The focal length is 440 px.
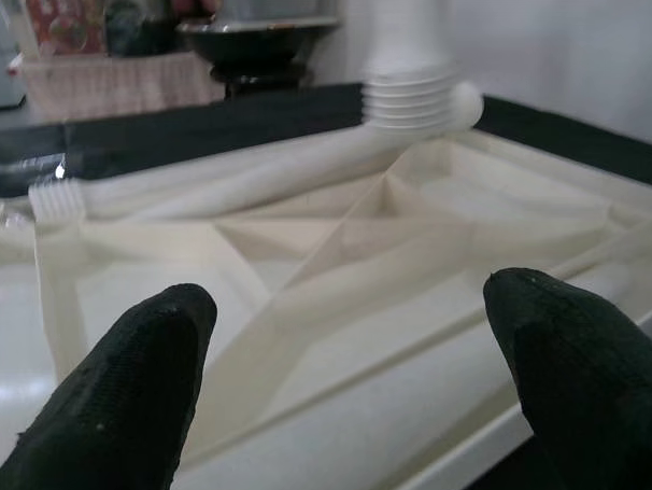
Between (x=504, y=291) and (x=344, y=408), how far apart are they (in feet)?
0.277

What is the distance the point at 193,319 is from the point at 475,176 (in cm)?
36.6

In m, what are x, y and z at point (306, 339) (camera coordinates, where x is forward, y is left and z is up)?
(0.220, 0.010, -0.048)

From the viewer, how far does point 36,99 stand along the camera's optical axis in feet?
3.535

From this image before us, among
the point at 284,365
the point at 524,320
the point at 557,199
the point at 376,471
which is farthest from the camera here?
the point at 557,199

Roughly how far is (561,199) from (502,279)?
28.5 centimetres

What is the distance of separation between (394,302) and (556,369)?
0.552 feet

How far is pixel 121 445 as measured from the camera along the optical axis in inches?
2.38

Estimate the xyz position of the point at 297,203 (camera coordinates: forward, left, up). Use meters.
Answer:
(0.343, 0.023, 0.033)

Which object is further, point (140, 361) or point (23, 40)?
point (23, 40)

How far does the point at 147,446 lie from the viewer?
67mm

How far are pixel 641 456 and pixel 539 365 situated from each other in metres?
0.021

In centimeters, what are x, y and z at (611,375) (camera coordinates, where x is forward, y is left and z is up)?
(6.3, -4.1, -1.9)

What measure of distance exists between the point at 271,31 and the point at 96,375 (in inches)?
39.01

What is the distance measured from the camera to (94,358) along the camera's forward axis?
69 mm

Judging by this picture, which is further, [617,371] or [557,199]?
[557,199]

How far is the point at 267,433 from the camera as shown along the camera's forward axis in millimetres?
148

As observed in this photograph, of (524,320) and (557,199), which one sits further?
(557,199)

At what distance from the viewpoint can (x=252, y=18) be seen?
93.2 cm

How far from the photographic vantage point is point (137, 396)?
0.065m

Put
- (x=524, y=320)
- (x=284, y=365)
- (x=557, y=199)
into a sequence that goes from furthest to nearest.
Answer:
1. (x=557, y=199)
2. (x=284, y=365)
3. (x=524, y=320)

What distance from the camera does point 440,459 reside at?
154 mm

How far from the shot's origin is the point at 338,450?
0.145 meters
